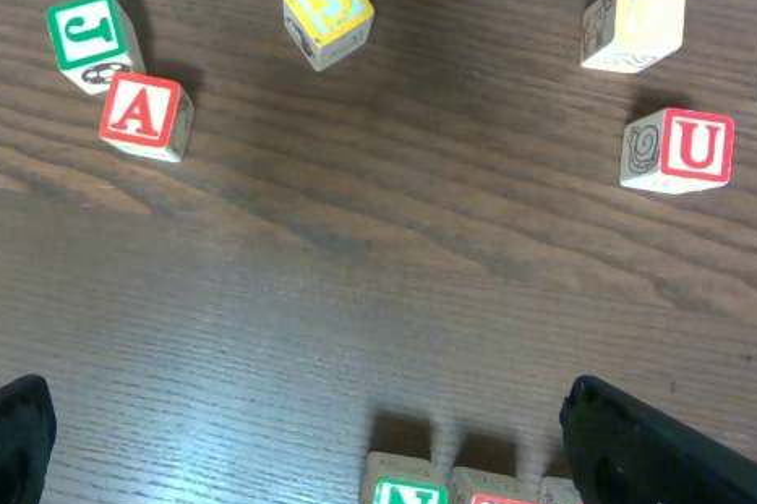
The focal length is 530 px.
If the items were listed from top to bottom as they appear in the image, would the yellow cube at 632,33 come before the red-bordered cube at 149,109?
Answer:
yes
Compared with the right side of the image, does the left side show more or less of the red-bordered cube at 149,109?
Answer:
more
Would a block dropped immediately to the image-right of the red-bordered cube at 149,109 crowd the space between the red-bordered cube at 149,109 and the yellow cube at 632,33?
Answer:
yes
